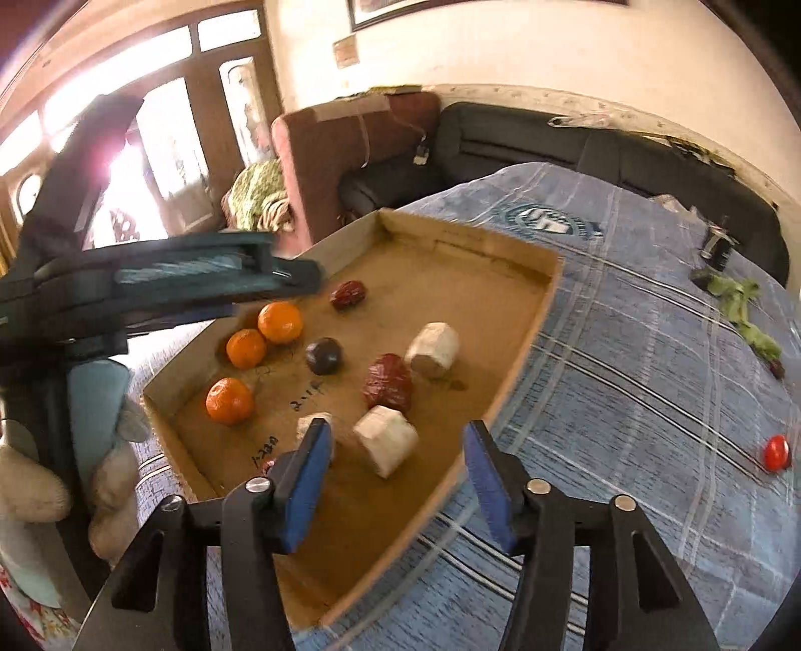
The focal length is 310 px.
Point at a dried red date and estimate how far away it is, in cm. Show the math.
Position in the image: (388, 385)
Edges: (366, 379), (412, 385)
Size in pixels = √((412 - 366)² + (385 - 379)²) = 46 px
Actual size ≈ 2.7 cm
Distance = focal length × actual size / size in pixels = 310 × 2.7 / 46 = 18.2 cm
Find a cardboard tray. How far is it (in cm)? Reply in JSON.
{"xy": [488, 283], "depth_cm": 26.4}
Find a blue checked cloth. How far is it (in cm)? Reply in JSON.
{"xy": [641, 394], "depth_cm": 17.1}
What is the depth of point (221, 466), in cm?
16.7
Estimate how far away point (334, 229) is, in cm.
153.7
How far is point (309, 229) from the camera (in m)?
1.455
